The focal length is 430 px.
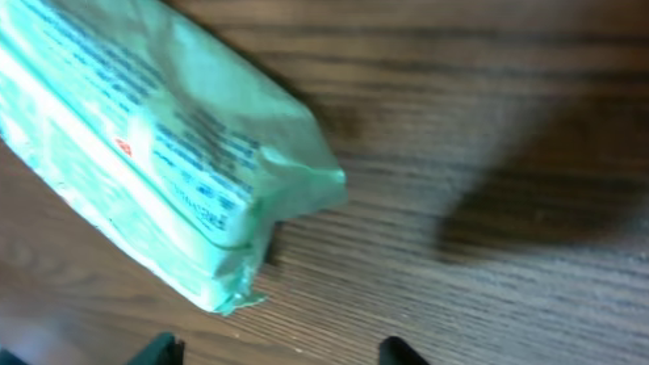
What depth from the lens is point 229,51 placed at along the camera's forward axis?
0.324 feet

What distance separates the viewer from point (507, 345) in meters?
0.11

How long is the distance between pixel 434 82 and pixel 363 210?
3.8 centimetres

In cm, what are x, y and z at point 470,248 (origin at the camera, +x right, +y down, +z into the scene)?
(3.3, 1.5, 10.0)

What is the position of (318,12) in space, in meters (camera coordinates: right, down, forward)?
(-0.001, -0.034, 0.087)

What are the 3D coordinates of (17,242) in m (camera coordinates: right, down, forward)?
(-0.196, 0.038, 0.256)

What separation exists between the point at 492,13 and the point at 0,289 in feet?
1.41

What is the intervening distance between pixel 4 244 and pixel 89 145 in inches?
9.84

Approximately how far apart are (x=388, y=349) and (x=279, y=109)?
5.5cm

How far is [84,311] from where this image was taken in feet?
0.86

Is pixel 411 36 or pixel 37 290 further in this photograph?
pixel 37 290

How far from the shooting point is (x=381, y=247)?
0.11m

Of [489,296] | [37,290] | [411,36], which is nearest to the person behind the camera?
[411,36]

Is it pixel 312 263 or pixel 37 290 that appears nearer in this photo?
pixel 312 263

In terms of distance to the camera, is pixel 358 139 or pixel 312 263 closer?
pixel 358 139

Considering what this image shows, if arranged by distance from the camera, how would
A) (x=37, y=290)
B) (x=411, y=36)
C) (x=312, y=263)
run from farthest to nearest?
(x=37, y=290) > (x=312, y=263) > (x=411, y=36)

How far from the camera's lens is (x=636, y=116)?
72mm

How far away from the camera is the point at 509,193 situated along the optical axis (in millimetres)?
89

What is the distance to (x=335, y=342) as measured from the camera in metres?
0.14

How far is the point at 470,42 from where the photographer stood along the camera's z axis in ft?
0.25

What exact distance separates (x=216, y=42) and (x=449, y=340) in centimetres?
9.9

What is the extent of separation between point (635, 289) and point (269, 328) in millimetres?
116

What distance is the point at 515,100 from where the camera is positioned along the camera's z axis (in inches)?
3.10
